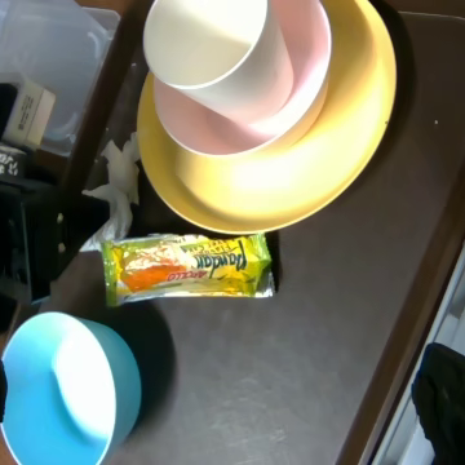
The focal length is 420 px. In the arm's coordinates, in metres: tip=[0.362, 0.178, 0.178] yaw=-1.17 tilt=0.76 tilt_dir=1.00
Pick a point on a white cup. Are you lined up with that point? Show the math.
White cup: pixel (213, 39)
Where the gripper would land if lowered straight down: (346, 336)
Offset right in the picture ≈ -0.048 m
Offset up in the picture ≈ 0.163 m
Picture right, in the arm's axes = (cos(yaw), sin(yaw)) = (cos(-1.17), sin(-1.17)) = (0.390, -0.921)
Picture up, in the arm's axes = (-sin(yaw), cos(yaw)) = (0.921, 0.390)
Move = offset right * picture right + offset up * picture up = -0.048 * (0.390, -0.921) + 0.163 * (0.921, 0.390) = (0.131, 0.108) m
New position = tip + move = (0.362, 0.178) + (0.131, 0.108) = (0.493, 0.286) m
Length of the move = sqrt(0.131^2 + 0.108^2) = 0.170 m
Lined up (within 0.02 m)? 0.170 >= 0.02, so no
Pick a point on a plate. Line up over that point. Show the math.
Plate: pixel (246, 194)
Where the gripper would land if lowered straight down: (346, 336)
Offset right in the picture ≈ -0.063 m
Offset up in the picture ≈ 0.095 m
Picture right, in the arm's axes = (cos(yaw), sin(yaw)) = (cos(-1.17), sin(-1.17)) = (0.390, -0.921)
Picture up, in the arm's axes = (-sin(yaw), cos(yaw)) = (0.921, 0.390)
Move = offset right * picture right + offset up * picture up = -0.063 * (0.390, -0.921) + 0.095 * (0.921, 0.390) = (0.063, 0.095) m
New position = tip + move = (0.362, 0.178) + (0.063, 0.095) = (0.425, 0.273) m
Length of the move = sqrt(0.063^2 + 0.095^2) = 0.114 m
Lined up to begin with (within 0.02 m)? 0.114 >= 0.02, so no
